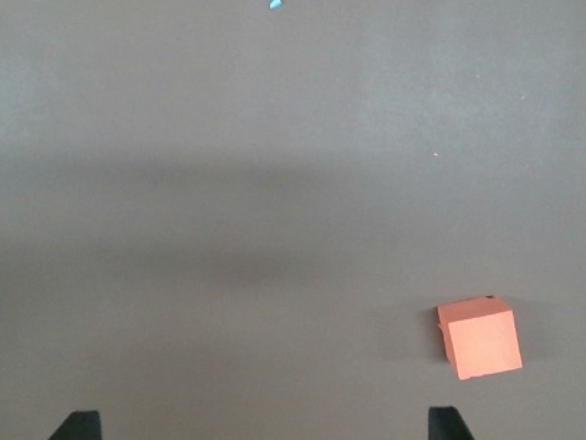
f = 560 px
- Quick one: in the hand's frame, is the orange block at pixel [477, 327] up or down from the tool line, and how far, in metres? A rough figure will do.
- It's 0.09 metres down in the gripper's frame.
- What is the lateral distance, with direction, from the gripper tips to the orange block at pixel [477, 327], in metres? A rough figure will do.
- My estimate is 0.18 metres to the right.
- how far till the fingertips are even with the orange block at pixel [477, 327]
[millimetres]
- Around 354 millimetres to go.
